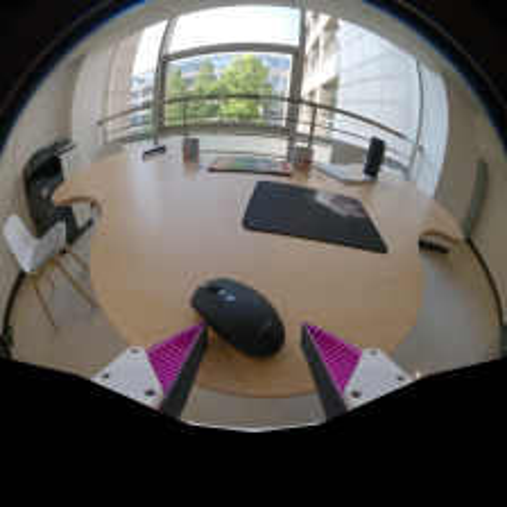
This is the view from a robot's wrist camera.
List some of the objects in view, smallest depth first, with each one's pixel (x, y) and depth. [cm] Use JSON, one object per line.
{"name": "black computer mouse", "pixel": [236, 311], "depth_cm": 18.0}
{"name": "black mouse pad", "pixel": [311, 213], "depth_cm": 40.9}
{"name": "colorful book", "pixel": [222, 164], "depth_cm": 63.2}
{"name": "printed cup", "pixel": [302, 157], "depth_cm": 63.2}
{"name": "printed cup", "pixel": [191, 148], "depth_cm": 67.0}
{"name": "black speaker", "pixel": [376, 148], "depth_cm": 70.5}
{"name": "white chair", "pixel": [107, 150], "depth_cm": 117.6}
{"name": "white chair", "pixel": [342, 152], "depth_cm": 138.9}

